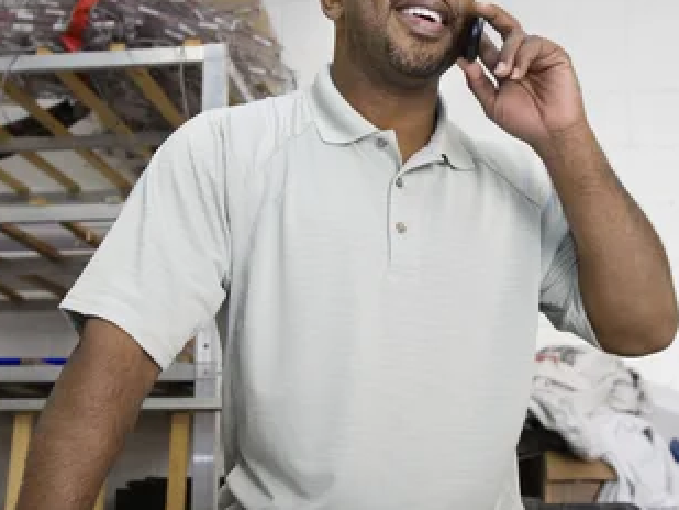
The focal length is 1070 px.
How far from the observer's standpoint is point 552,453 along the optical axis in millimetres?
2854

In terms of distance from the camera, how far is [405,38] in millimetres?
1420

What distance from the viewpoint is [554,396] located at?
284 centimetres

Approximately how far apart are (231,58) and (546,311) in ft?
5.90

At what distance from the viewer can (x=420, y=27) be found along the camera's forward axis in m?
1.43

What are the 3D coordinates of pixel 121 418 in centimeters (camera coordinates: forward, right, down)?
(112, -23, 17)

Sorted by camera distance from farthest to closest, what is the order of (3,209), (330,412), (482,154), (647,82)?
(647,82), (3,209), (482,154), (330,412)

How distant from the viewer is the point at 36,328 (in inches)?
160

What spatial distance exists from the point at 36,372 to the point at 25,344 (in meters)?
1.33

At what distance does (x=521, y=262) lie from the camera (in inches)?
53.2

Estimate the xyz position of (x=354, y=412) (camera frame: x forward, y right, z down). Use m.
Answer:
(1.21, 0.02, 0.18)

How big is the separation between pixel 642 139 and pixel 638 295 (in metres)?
2.75

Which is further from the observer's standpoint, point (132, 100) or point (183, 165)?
point (132, 100)

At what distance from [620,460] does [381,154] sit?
1755 millimetres

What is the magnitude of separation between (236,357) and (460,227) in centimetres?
32

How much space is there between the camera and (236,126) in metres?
1.37

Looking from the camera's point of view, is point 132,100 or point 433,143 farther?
point 132,100

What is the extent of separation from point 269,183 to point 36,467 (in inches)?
18.0

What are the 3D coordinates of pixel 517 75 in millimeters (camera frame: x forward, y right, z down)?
(1359, 226, -226)

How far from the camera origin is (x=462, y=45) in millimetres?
1458

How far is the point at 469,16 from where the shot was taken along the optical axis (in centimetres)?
147

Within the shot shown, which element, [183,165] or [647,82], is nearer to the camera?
[183,165]

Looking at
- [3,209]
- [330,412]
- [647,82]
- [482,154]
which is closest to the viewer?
[330,412]
